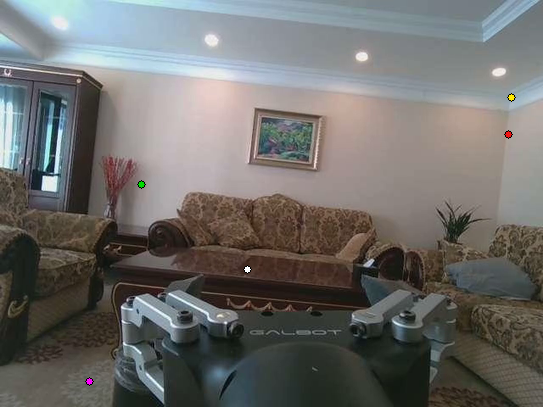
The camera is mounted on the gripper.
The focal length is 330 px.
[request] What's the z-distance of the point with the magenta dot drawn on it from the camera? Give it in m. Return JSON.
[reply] {"result_m": 1.52}
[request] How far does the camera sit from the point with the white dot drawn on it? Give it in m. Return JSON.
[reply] {"result_m": 1.96}
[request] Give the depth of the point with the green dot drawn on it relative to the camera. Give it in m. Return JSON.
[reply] {"result_m": 3.83}
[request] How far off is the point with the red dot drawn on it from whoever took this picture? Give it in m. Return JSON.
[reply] {"result_m": 3.86}
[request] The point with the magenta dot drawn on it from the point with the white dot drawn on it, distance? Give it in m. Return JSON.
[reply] {"result_m": 0.94}
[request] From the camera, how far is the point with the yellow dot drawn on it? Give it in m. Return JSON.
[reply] {"result_m": 3.85}
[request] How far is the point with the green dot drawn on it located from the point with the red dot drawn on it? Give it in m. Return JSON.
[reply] {"result_m": 4.32}
